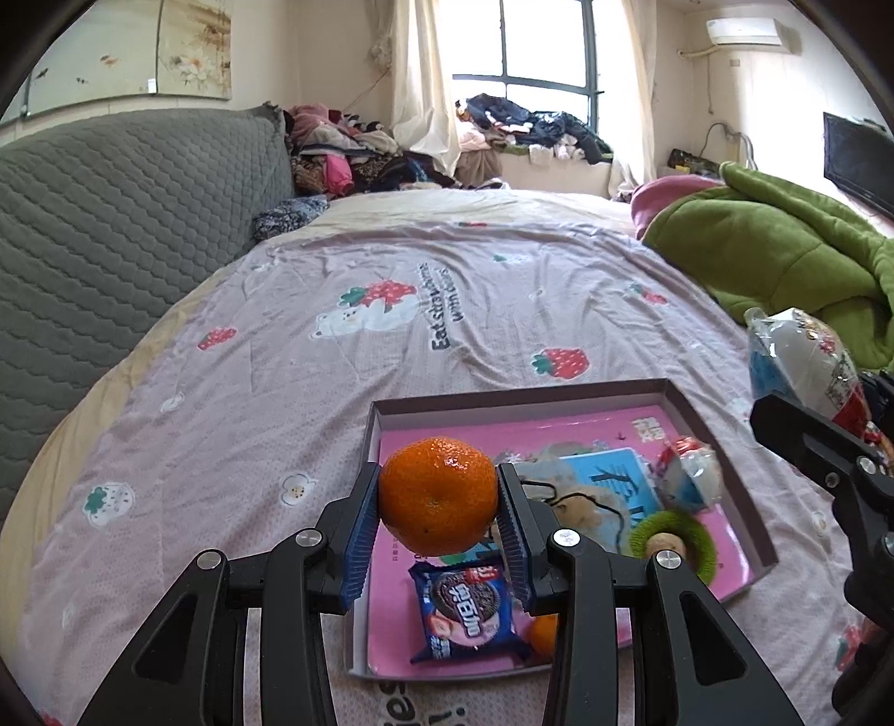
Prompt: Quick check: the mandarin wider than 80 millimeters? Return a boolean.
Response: false

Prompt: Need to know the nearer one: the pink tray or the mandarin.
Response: The closer one is the mandarin.

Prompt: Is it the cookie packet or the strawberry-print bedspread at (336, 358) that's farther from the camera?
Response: The strawberry-print bedspread lies farther out.

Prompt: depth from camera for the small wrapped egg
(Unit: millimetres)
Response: Estimated at 189 millimeters.

